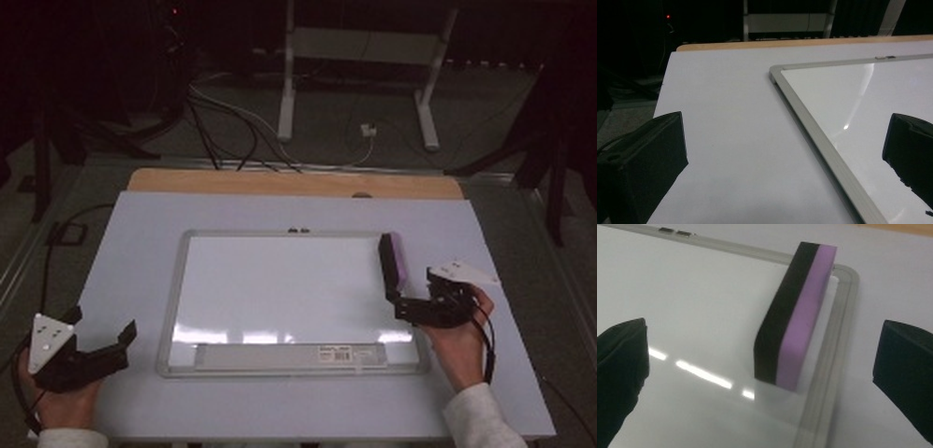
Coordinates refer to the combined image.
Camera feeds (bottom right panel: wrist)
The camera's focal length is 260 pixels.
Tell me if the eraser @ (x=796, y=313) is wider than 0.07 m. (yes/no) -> no
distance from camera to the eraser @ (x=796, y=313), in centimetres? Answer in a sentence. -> From the lens, the eraser @ (x=796, y=313) is about 15.3 cm away.
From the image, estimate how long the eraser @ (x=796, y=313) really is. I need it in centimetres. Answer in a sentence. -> At full length, the eraser @ (x=796, y=313) measures close to 10.9 cm.
